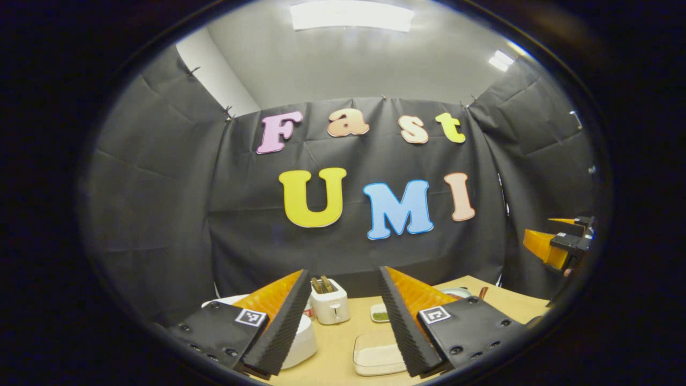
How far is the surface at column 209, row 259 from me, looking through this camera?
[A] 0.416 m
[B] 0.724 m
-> B
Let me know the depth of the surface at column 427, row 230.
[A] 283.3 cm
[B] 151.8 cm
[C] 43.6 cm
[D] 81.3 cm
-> D
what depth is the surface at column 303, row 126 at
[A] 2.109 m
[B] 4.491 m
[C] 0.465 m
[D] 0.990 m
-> D
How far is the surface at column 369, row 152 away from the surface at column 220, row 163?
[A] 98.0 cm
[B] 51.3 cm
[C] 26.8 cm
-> A
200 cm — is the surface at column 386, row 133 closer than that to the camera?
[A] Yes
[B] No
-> A
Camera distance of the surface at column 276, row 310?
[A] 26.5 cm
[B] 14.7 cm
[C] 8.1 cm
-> C
